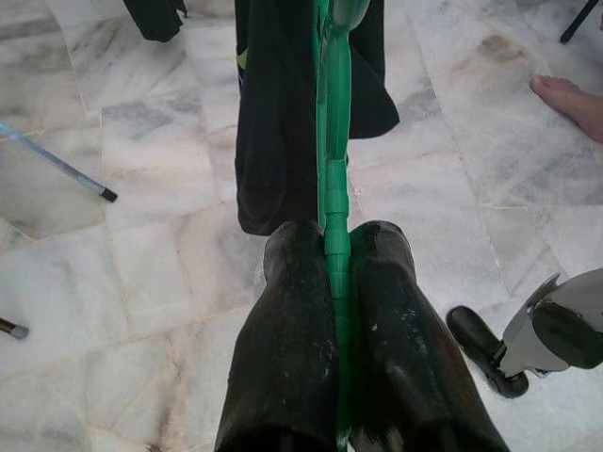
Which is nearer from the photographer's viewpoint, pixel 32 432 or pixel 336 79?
pixel 336 79

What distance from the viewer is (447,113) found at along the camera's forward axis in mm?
932

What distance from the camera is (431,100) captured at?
945 millimetres

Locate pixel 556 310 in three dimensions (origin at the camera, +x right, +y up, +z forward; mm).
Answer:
(270, -85, 397)

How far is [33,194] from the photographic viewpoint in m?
0.886

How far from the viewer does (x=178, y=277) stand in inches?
32.30

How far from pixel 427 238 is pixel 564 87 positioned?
521 millimetres

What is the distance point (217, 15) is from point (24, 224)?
735 mm

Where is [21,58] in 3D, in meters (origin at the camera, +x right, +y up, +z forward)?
(-0.770, 0.470, 1.026)

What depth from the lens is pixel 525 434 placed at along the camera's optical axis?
0.679 m

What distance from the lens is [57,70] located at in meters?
1.007

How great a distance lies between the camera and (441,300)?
30.69 inches

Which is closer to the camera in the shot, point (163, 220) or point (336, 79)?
point (336, 79)

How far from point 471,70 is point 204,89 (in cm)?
69.3

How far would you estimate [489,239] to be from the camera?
2.693 feet

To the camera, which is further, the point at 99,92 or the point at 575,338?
the point at 99,92

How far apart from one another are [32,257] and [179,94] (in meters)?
0.518

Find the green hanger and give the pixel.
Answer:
(331, 140)
